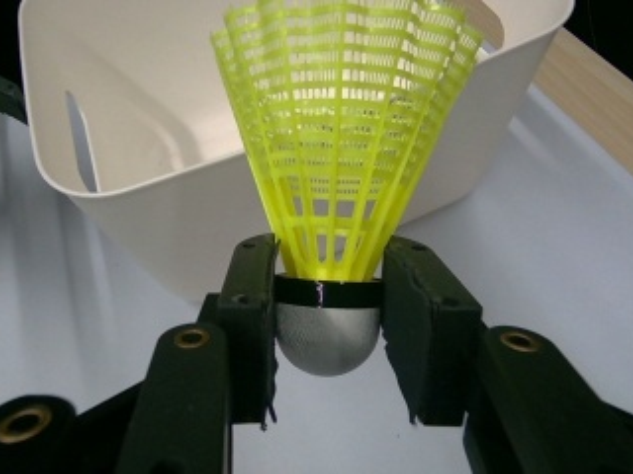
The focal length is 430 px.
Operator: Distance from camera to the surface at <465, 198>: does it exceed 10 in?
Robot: yes
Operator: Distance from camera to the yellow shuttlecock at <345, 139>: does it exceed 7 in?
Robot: no
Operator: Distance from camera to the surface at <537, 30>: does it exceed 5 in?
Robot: yes
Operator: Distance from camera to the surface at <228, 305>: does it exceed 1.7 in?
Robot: yes
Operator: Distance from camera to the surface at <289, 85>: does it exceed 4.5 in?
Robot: no
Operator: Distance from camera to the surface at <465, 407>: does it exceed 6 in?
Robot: no
